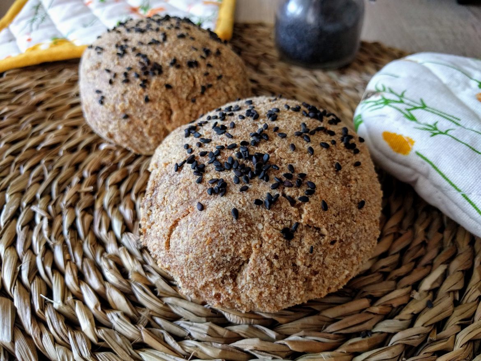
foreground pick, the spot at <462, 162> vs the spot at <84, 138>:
The spot at <462, 162>.
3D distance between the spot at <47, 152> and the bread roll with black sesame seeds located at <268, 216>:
147 mm.
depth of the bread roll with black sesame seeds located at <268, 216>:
225 mm.
